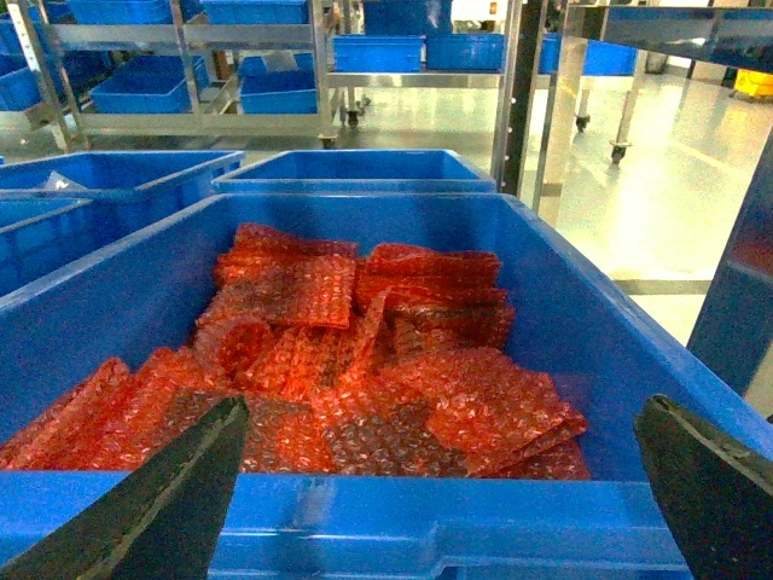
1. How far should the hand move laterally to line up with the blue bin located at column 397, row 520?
0.008 m to the left, roughly.
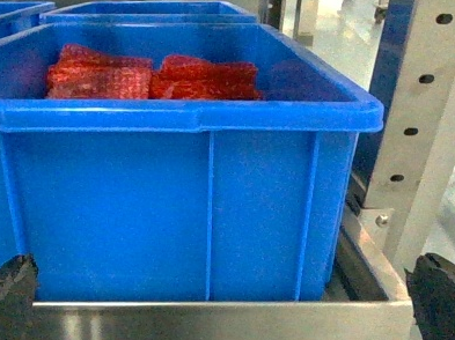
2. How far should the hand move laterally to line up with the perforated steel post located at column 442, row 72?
0.200 m to the right, roughly.
